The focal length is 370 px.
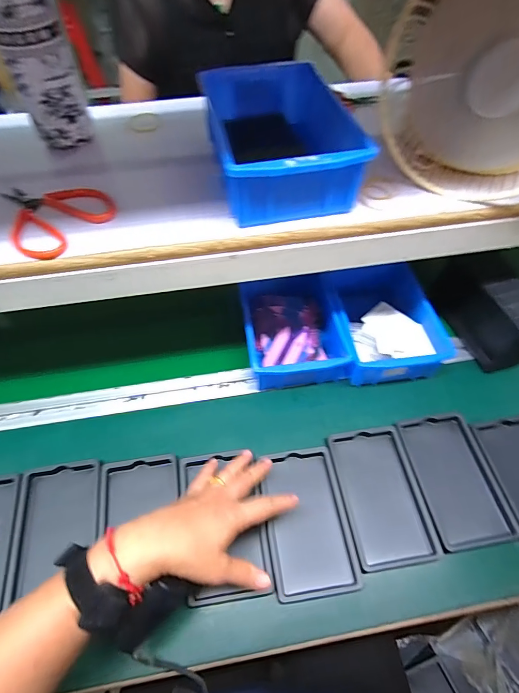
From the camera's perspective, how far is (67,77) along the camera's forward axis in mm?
413

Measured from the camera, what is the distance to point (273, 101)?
45.8 cm

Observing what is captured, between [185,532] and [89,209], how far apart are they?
0.323 meters

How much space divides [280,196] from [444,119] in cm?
17.5

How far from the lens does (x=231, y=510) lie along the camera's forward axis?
335mm

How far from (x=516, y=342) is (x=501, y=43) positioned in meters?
0.328

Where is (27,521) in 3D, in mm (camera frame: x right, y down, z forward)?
(-270, 205, 411)

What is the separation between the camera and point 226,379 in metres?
0.544

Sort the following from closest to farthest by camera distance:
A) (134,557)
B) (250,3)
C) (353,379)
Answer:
(134,557)
(353,379)
(250,3)

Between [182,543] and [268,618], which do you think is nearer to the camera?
[182,543]

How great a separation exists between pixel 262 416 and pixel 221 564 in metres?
0.230

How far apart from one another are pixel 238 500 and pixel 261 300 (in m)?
0.335

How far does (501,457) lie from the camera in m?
0.462

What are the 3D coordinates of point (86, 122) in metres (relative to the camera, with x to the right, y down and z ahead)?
(-0.198, -0.252, 0.448)

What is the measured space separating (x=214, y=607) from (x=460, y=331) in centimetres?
51.2

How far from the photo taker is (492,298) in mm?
508

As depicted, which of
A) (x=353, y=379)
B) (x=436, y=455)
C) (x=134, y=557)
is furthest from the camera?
(x=353, y=379)

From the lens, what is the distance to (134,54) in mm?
839

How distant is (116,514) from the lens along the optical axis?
1.372 ft

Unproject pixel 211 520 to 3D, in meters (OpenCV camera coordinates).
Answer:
(-0.042, 0.157, 0.319)

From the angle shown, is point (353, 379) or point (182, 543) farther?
point (353, 379)

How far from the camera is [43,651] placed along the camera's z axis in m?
0.248
